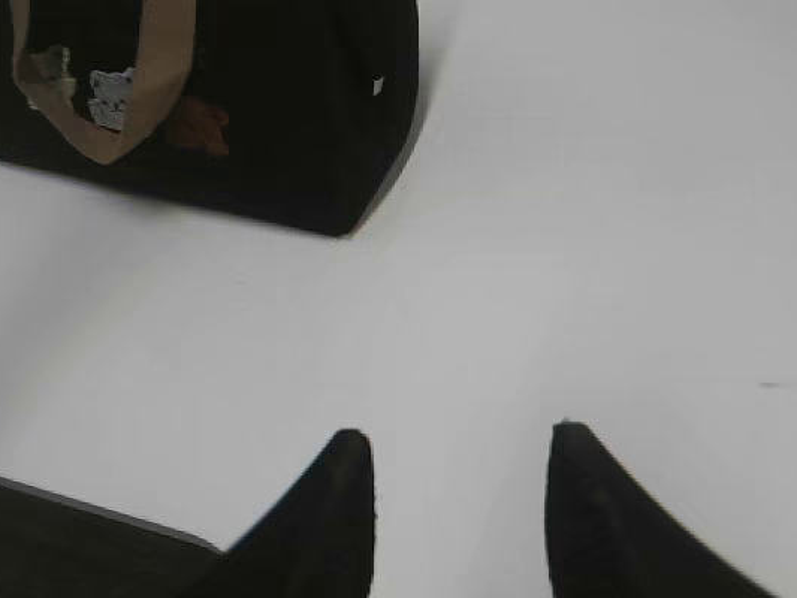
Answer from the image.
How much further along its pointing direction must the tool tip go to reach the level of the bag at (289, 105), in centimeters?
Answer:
Roughly 29.8 cm ahead of the tips.
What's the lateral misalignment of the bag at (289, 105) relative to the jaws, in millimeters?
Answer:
From here, 85 mm to the left.
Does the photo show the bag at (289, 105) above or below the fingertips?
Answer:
The bag at (289, 105) appears above the fingertips in the photo.
